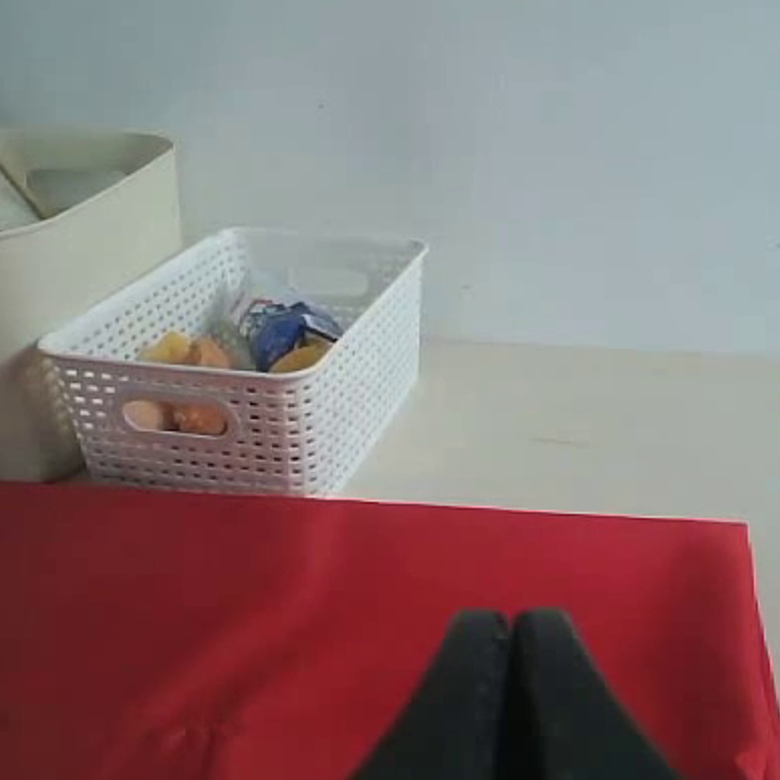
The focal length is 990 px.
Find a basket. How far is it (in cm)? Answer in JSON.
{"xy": [299, 434], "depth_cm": 48.3}
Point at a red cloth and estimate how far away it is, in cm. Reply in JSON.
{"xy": [125, 686], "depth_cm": 39.1}
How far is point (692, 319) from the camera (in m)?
0.689
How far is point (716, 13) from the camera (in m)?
0.588
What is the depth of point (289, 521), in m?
0.485
